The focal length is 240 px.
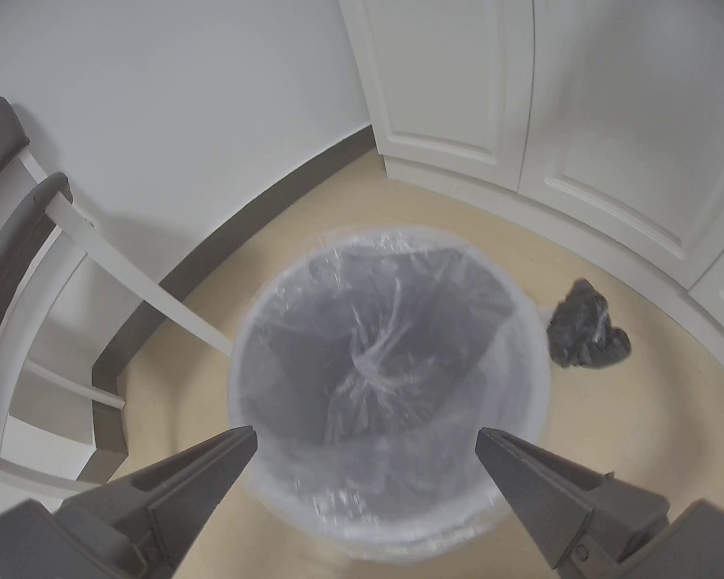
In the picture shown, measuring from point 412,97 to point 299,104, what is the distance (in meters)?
0.367

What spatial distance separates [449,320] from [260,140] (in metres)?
0.712

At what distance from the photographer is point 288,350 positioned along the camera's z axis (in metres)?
0.212

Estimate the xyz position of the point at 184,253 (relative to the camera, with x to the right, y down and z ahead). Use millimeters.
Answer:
(-504, -113, 602)

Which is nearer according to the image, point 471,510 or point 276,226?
point 471,510

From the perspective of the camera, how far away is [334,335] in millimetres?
251

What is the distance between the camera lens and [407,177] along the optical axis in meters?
0.684

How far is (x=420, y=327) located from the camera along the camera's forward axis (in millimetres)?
247

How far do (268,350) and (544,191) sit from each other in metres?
0.537

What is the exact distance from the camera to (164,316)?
61.1 centimetres

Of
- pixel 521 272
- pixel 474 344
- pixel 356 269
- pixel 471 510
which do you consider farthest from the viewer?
pixel 521 272

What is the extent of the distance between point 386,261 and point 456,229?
0.399 m

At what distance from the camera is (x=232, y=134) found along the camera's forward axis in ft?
1.807

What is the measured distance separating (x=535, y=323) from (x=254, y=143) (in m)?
0.764

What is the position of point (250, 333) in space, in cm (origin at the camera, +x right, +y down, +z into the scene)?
(-9.3, 3.6, 19.0)

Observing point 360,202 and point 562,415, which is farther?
point 360,202

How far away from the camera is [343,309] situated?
243mm

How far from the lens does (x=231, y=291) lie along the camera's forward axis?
60.5 cm

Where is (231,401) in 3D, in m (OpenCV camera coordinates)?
(-0.097, 0.080, 0.154)

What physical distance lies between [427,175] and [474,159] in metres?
0.166

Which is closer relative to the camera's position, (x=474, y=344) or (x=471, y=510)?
(x=471, y=510)

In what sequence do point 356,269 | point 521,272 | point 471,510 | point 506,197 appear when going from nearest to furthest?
point 471,510, point 356,269, point 521,272, point 506,197

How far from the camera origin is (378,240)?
0.710ft
